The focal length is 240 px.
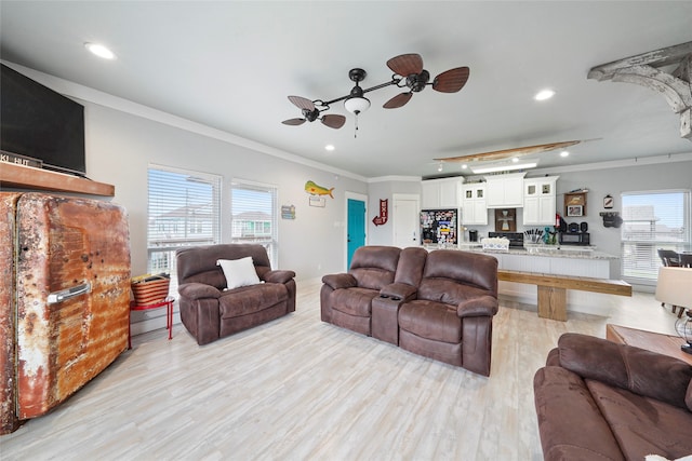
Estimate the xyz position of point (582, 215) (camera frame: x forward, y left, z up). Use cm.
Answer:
(520, -502, 32)

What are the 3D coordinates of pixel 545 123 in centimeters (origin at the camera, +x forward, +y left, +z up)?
(325, -265, 142)

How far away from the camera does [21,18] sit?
1681 mm

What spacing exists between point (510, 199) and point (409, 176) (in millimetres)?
2398

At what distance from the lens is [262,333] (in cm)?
292

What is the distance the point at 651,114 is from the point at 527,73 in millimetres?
2182

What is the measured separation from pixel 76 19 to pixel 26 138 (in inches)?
44.9

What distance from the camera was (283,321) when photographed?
3.28 m

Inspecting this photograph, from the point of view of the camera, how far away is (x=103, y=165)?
267cm

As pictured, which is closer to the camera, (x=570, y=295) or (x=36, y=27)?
(x=36, y=27)

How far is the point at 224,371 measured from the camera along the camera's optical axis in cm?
216

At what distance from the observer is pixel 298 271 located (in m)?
4.97

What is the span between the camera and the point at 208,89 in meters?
2.51

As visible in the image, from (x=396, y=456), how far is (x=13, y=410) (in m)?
2.37

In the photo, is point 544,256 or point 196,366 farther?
point 544,256

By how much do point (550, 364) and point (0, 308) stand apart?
3.38 metres

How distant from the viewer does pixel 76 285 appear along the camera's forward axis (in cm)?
180

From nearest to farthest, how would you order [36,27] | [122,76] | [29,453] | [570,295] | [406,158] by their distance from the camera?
[29,453] < [36,27] < [122,76] < [570,295] < [406,158]

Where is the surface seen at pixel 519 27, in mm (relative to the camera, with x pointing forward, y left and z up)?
(1699, -1205, 1411)

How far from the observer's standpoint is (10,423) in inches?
59.9

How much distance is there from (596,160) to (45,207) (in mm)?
7876

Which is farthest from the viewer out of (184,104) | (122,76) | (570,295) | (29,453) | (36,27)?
(570,295)

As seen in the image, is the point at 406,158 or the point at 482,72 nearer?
the point at 482,72
